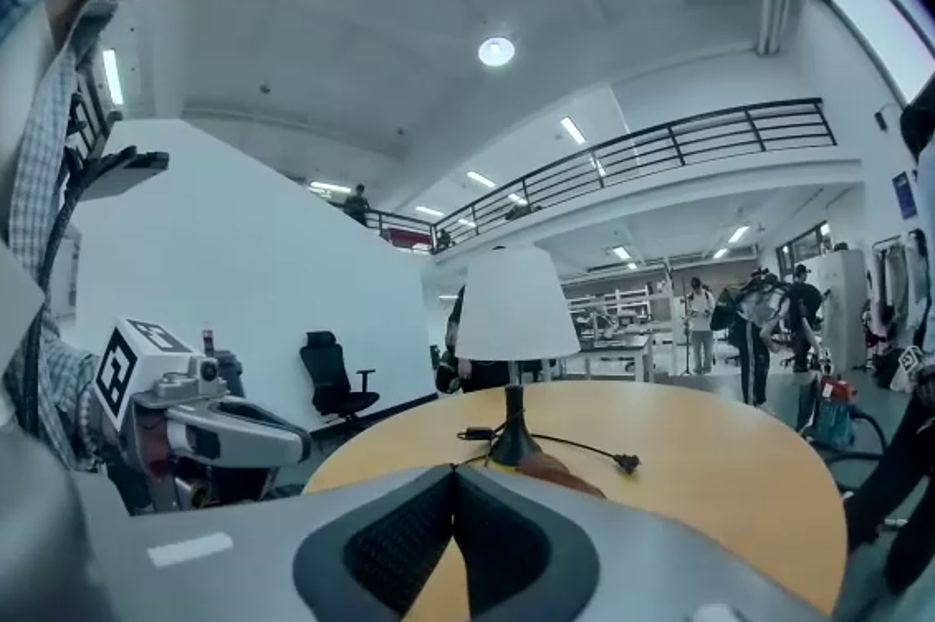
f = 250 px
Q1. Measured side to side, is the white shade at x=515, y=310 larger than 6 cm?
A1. Yes.

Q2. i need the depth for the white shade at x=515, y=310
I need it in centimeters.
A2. 33.9 cm.

